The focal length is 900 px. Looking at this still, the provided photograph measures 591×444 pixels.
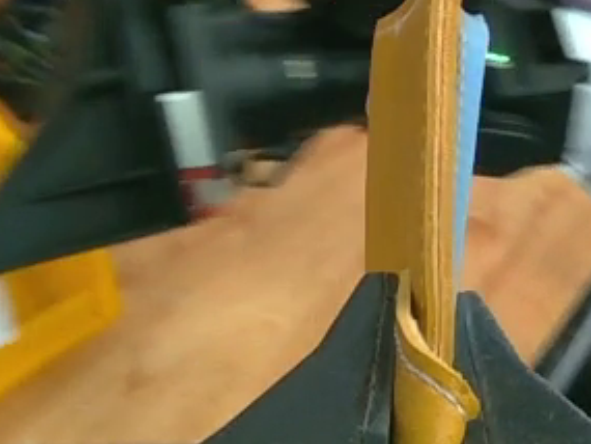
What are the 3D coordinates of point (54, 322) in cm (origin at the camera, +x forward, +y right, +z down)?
(55.9, -13.8, 5.8)

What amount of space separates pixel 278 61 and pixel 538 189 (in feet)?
1.889

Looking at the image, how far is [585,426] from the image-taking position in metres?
0.081

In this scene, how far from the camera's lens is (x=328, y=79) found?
37.5 cm

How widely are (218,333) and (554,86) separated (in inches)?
13.41

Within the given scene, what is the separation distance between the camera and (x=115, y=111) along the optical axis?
352 millimetres

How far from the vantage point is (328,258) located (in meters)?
0.727

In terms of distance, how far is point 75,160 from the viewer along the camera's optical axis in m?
0.347

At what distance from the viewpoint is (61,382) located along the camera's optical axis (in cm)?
58.5

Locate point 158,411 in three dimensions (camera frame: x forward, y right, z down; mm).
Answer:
(599, -84, 121)

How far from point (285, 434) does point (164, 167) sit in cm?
27.2

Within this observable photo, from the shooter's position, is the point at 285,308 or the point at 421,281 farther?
the point at 285,308

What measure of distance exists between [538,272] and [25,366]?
1.523ft

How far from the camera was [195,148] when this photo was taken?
0.344m

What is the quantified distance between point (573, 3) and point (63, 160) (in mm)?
243

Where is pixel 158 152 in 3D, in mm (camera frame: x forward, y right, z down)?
(349, -50, -27)

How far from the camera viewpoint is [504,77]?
0.388 meters

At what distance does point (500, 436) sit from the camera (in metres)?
0.080

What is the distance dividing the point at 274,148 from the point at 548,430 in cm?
31.1
